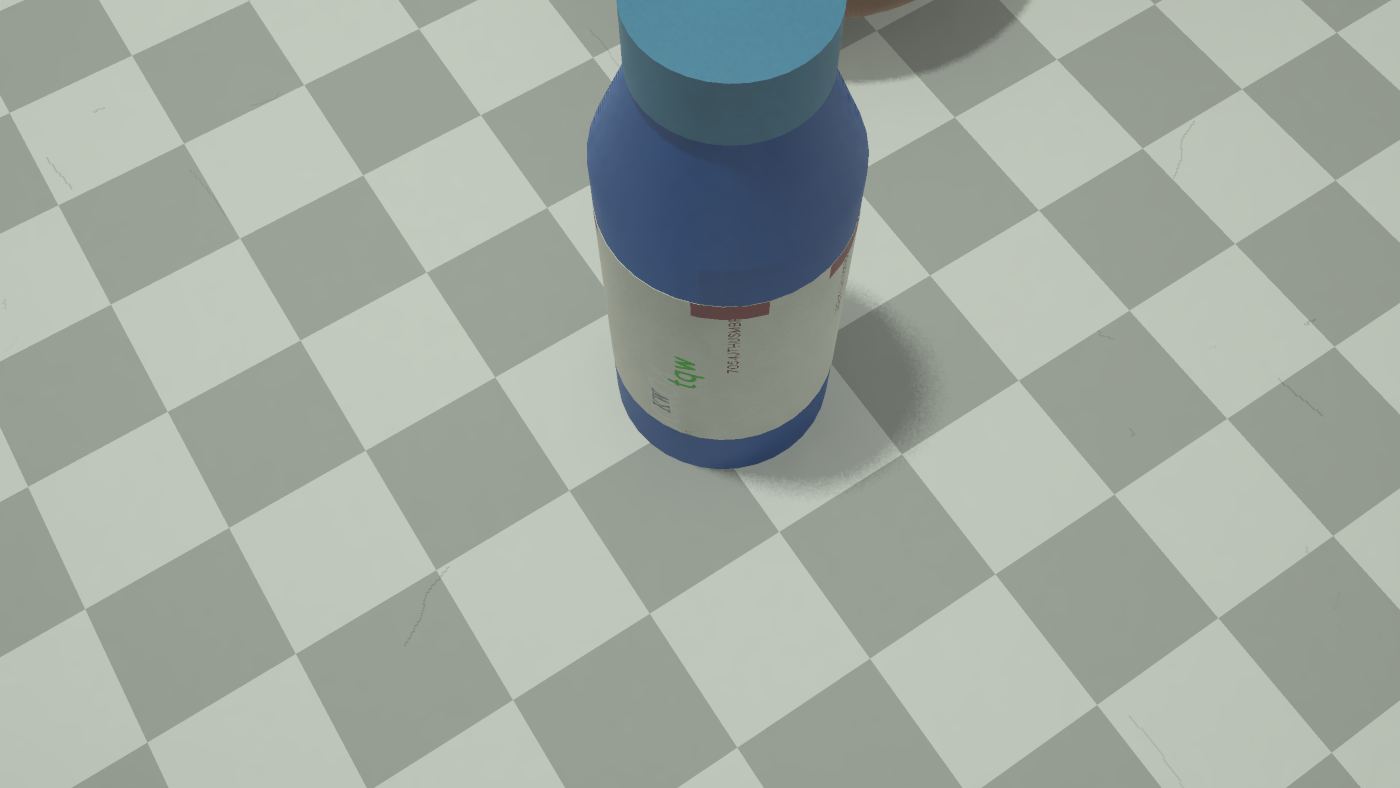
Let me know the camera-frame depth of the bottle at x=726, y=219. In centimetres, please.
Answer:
18.8
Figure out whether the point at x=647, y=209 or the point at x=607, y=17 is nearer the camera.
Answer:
point at x=647, y=209
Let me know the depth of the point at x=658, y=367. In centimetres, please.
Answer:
23.0
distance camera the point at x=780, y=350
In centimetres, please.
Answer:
22.2
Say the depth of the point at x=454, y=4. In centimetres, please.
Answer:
31.5
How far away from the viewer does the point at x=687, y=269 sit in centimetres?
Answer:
19.6
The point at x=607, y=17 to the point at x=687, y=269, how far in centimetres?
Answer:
13.9
